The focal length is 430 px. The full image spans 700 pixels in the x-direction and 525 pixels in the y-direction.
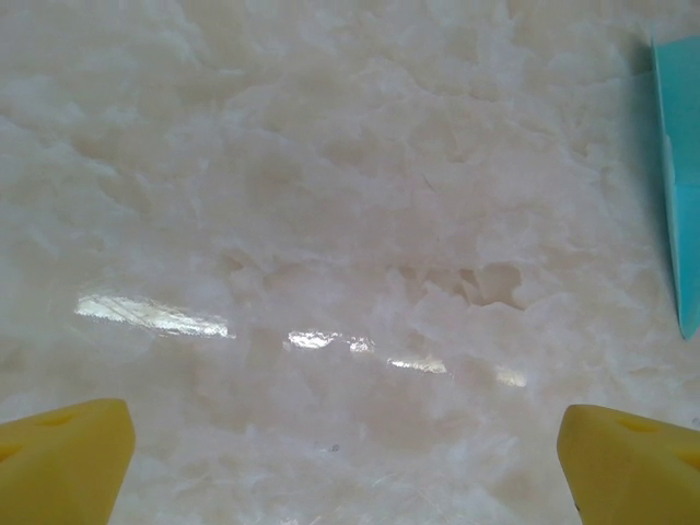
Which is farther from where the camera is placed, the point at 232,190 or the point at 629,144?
the point at 629,144

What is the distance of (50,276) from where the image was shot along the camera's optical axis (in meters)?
0.21

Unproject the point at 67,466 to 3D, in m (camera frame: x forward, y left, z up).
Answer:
(0.073, 0.048, -0.035)

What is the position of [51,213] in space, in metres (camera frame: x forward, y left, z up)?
(0.213, 0.145, 0.026)

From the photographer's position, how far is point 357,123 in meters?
0.25

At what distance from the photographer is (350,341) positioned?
9.16 inches

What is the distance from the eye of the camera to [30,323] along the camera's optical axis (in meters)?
0.20

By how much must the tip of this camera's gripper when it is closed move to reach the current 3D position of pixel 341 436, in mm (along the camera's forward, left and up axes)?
(132, 1, -56)

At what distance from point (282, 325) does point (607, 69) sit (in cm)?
27.2

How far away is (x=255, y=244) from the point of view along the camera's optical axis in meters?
0.23

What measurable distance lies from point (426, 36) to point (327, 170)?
10.8 cm

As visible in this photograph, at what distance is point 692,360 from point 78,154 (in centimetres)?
38.1

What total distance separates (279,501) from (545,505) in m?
0.15

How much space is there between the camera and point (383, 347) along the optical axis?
23.6 cm

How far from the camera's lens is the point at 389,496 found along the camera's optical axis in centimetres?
22.7

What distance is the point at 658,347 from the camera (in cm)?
26.8

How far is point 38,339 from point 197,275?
0.08 m

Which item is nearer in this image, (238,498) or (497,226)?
(238,498)

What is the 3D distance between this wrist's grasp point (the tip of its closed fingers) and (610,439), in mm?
50

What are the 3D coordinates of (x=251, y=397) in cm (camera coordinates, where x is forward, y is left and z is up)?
(22.0, 4.7, -6.7)

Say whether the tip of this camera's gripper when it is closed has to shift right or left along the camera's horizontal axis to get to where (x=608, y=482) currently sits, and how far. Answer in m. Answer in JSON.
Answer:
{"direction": "right", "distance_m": 0.048}

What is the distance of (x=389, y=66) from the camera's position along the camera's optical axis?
256mm

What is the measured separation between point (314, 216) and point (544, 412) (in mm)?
175

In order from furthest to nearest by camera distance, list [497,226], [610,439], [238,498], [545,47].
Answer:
[545,47]
[497,226]
[238,498]
[610,439]

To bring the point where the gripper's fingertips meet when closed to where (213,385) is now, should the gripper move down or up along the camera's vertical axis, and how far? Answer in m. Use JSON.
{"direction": "down", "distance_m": 0.026}

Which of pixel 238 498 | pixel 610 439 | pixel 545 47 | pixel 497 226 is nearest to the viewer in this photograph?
pixel 610 439
